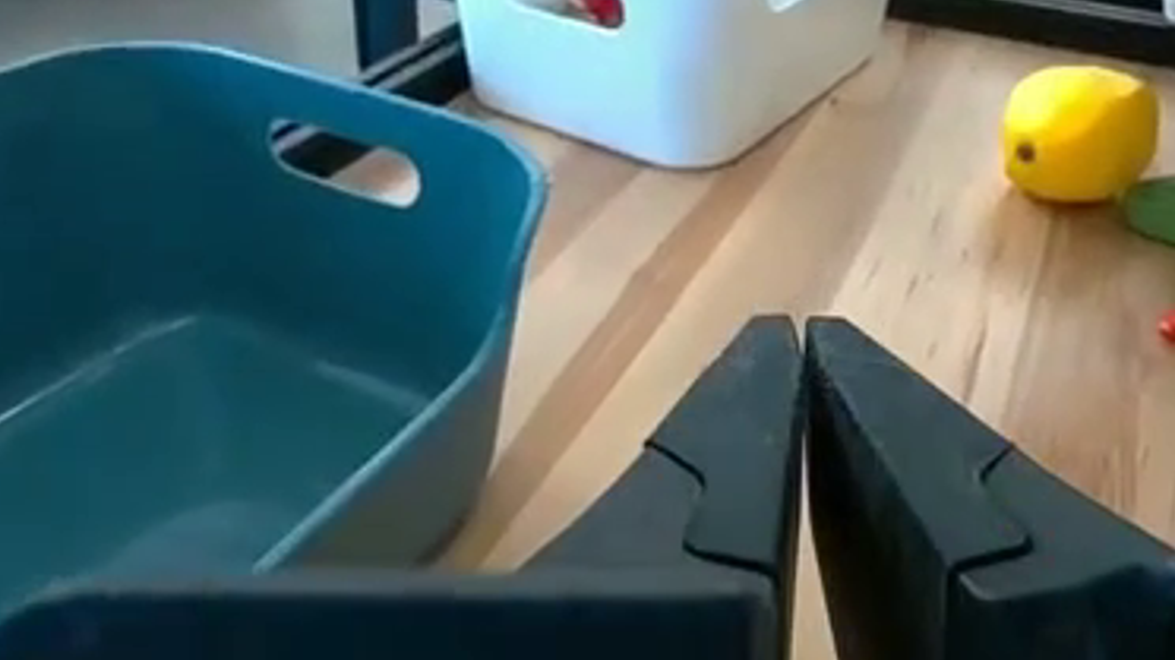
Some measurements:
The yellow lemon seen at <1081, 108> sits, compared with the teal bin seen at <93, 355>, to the right in the photo.
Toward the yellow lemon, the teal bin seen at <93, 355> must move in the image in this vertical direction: up.
